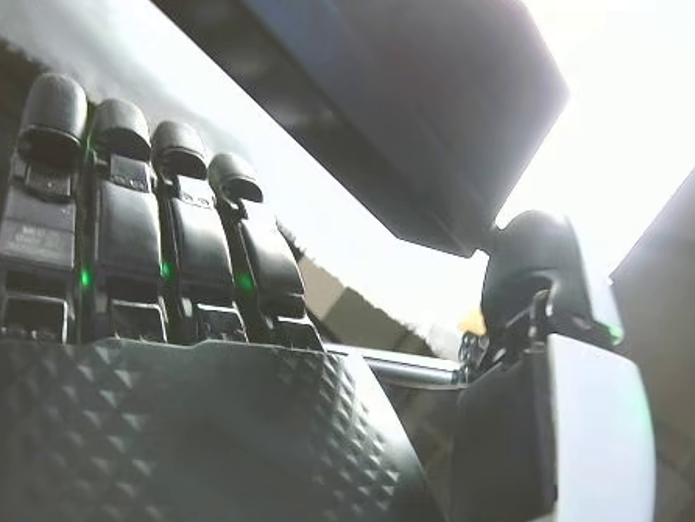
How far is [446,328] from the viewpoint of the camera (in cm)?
62.8

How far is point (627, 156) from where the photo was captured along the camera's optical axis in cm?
74.3

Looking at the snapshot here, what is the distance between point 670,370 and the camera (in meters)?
1.937

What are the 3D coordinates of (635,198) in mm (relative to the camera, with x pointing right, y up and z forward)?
(419, 89, 786)

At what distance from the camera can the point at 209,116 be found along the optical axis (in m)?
0.466

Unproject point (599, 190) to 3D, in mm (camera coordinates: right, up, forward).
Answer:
(346, 95, 744)

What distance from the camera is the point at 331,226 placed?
0.560 meters

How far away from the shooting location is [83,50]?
395 millimetres

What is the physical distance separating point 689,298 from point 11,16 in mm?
2235

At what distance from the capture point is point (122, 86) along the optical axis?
0.422 meters

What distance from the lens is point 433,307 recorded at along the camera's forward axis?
61.6cm

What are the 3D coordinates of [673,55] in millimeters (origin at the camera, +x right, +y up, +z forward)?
(408, 256, 688)

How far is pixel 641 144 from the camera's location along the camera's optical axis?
74.7 centimetres
